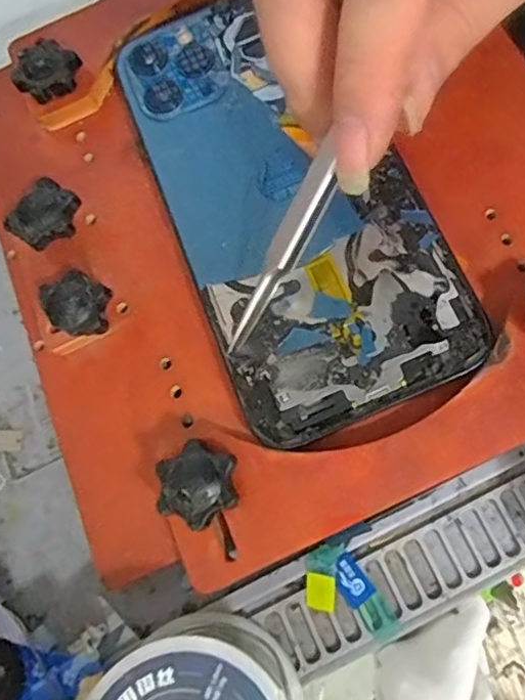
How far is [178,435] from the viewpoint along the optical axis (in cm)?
19.3

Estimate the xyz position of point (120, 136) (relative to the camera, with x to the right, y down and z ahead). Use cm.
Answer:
(-5.2, -7.9, 22.1)

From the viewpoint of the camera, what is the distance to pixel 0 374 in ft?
0.721

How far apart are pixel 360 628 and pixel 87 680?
79 millimetres

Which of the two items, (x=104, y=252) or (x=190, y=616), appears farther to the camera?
(x=104, y=252)

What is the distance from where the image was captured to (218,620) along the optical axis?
185 millimetres

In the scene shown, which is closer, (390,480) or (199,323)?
(390,480)

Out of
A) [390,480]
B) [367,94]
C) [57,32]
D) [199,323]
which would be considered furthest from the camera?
[57,32]

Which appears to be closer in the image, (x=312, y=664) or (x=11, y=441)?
(x=312, y=664)

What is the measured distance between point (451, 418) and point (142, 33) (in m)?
0.177

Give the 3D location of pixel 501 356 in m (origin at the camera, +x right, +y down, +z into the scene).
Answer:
(0.070, 0.002, 0.172)

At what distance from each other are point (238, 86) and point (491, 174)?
93mm

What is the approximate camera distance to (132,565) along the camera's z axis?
18.7cm

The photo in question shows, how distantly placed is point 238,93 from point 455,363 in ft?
0.393

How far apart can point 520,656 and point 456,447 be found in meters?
0.065

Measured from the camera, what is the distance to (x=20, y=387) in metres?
0.217

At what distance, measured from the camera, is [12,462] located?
211mm

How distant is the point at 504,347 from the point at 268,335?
0.231 feet

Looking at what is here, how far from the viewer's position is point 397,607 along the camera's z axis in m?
0.180

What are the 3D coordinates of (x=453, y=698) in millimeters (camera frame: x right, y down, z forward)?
(50, 90, 162)

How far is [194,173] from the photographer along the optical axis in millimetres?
206

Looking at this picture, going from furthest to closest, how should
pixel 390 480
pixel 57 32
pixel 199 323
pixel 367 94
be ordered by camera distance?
pixel 57 32
pixel 199 323
pixel 390 480
pixel 367 94

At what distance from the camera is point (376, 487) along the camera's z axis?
17.1 centimetres
